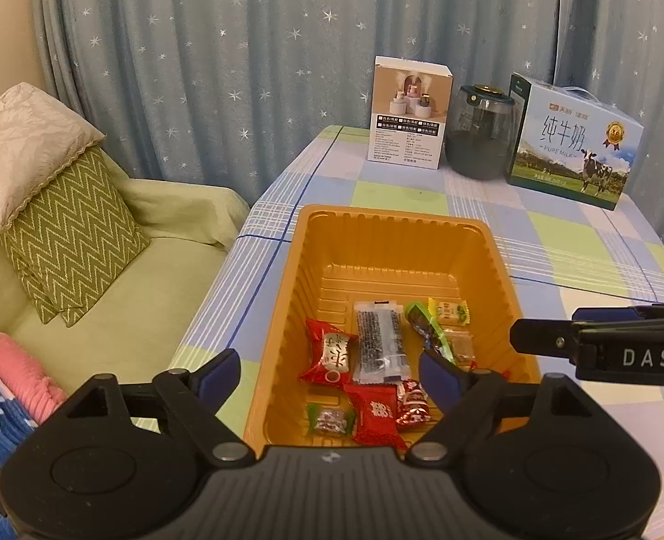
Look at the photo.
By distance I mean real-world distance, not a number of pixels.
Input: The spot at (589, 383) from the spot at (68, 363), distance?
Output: 97.8 centimeters.
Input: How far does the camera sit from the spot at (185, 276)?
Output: 83.8 centimeters.
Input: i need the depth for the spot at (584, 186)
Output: 51.5 centimeters.
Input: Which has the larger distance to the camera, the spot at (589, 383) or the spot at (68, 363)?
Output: The spot at (68, 363).
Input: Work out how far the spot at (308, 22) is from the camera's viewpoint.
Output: 62.2 centimeters.
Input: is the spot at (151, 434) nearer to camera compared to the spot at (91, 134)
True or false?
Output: True.
